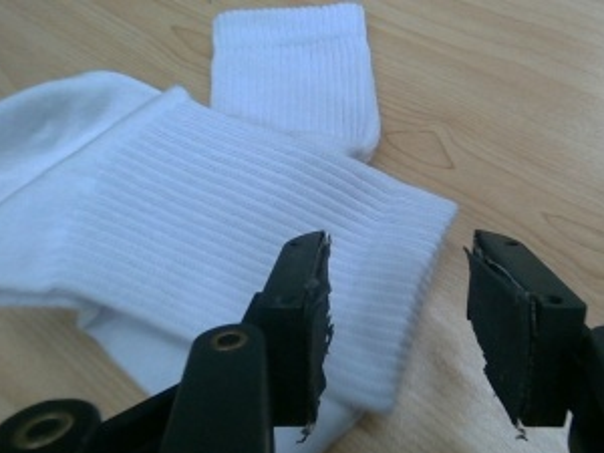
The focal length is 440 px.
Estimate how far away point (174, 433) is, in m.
0.052
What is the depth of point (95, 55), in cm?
20.8
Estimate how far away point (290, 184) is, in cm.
15.8
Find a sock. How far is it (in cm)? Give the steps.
Position in the image: (292, 77)
Opposite edges: (212, 82), (373, 82)
Apparent size = 373 - 212 = 161 px
True size ≈ 7.0 cm
Depth = focal length * true size / apparent size = 440 * 7.0 / 161 = 19.1 cm
